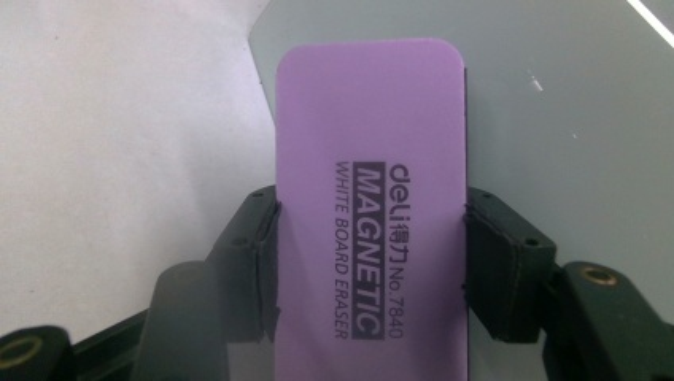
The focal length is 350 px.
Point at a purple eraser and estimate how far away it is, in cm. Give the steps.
Location: (371, 96)
Edge pixels: (283, 210), (463, 210)
Size in pixels = 463 − 283 = 180 px
True size ≈ 4.1 cm
Distance from the camera = focal length × true size ÷ size in pixels = 350 × 4.1 ÷ 180 = 8.0 cm
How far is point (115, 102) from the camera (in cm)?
15.0
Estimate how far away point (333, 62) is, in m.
0.083
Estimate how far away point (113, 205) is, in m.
0.132
